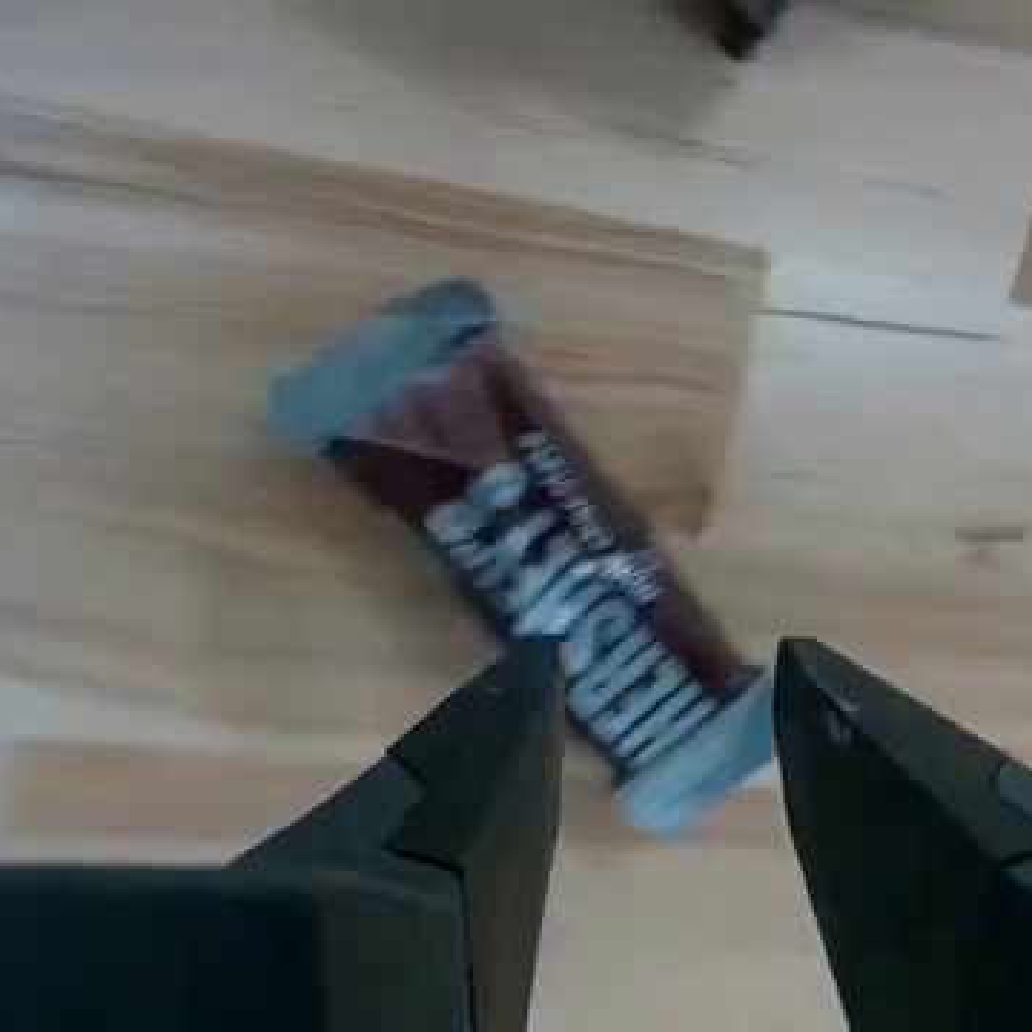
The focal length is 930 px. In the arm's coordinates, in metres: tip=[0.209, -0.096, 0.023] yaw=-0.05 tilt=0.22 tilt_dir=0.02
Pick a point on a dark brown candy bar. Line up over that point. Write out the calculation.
Dark brown candy bar: pixel (543, 586)
Where the gripper would land: (633, 611)
Error right in the picture ~ -0.012 m
Error up in the picture ~ 0.004 m
Picture right, in the arm's axes = (cos(yaw), sin(yaw)) = (cos(-0.05), sin(-0.05)) = (0.999, -0.050)
Picture up, in the arm's axes = (-sin(yaw), cos(yaw)) = (0.050, 0.999)
Move = error right * picture right + error up * picture up = -0.012 * (0.999, -0.050) + 0.004 * (0.050, 0.999) = (-0.012, 0.005) m
Target = tip + move = (0.209, -0.096) + (-0.012, 0.005) = (0.197, -0.091) m
Length of the move = sqrt((-0.012)**2 + 0.005**2) = 0.013 m
Lined up to begin with (within 0.02 m)? 0.013 < 0.02, so yes
